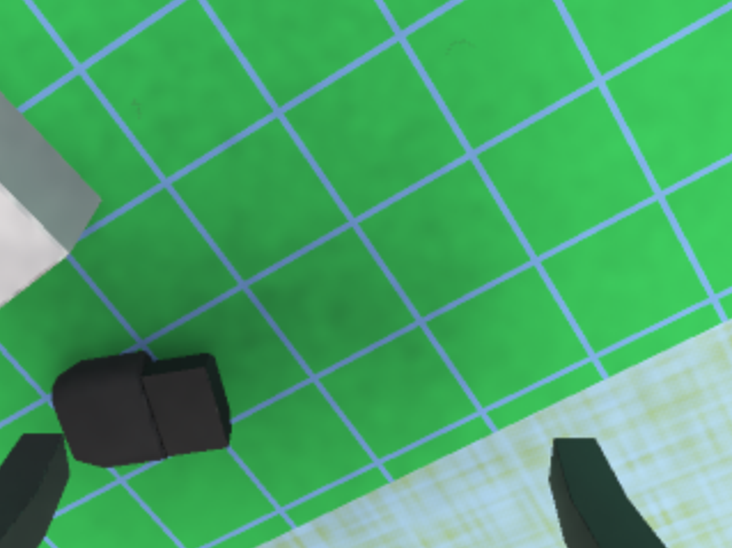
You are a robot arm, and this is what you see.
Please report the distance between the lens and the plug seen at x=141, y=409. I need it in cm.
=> I'd say 21.5 centimetres.
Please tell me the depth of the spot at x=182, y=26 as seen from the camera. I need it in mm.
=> Somewhere near 191 millimetres.
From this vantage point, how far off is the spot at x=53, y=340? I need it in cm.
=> Close to 22.2 centimetres.
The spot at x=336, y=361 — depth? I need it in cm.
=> 22.5 centimetres.
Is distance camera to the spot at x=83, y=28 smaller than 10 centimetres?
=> no
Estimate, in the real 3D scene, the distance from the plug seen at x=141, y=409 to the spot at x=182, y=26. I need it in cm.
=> Around 8.2 centimetres.
